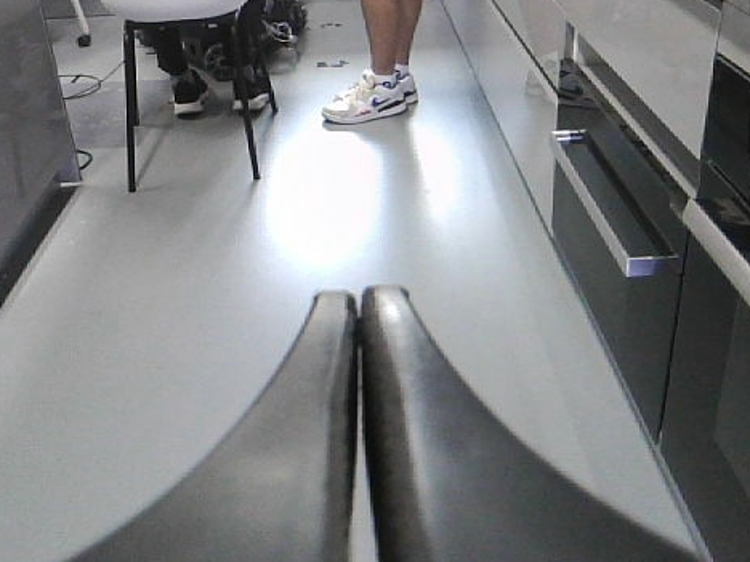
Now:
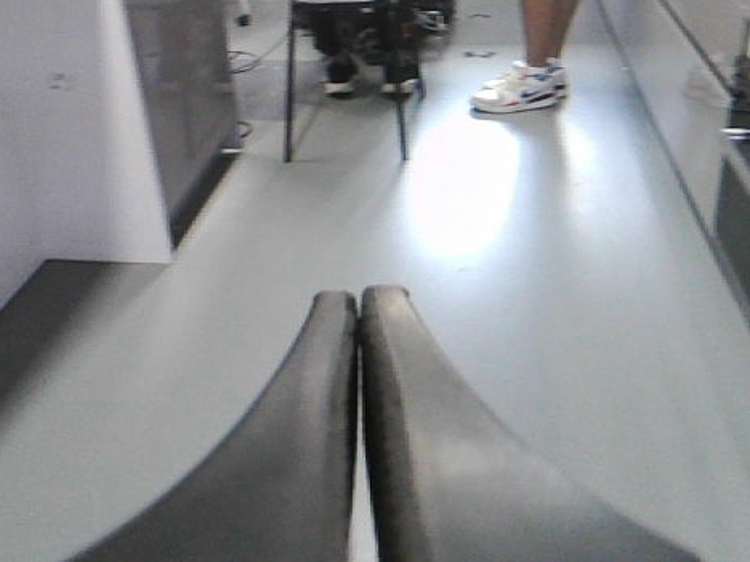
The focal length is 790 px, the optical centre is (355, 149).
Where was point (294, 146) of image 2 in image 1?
[138, 174]
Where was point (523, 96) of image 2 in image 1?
[373, 105]
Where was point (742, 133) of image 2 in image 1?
[569, 134]
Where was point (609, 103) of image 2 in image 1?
[458, 106]
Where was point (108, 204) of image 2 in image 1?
out of view
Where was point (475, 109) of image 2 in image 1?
[327, 121]
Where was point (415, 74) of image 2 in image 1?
[267, 88]
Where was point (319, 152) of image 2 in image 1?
[166, 178]
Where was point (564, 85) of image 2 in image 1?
[413, 91]
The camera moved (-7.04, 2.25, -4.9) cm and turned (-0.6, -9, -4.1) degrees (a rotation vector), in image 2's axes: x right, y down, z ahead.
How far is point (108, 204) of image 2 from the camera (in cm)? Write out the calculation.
Same point in image 1: out of view, so can't triangulate
Depth by eye ≈ 185.1 cm
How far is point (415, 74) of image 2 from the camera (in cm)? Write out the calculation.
Same point in image 1: (267, 88)
Lens distortion: small
Without the rotation = (267, 88) rotated by (0.6, 9, 4.1) degrees = (396, 78)
Disparity in x = 396 − 415 = -19 px
Pixels from centre = 396 − 355 = 41 px
Depth = (focal length × move right − pixels from centre × move ahead) / disparity = (790 × (-7.04) − 41 × (-4.9)) / (-19) = (-5561.6 − (-200.9)) / (-19) = -5360.7 / (-19) = 282.1 cm
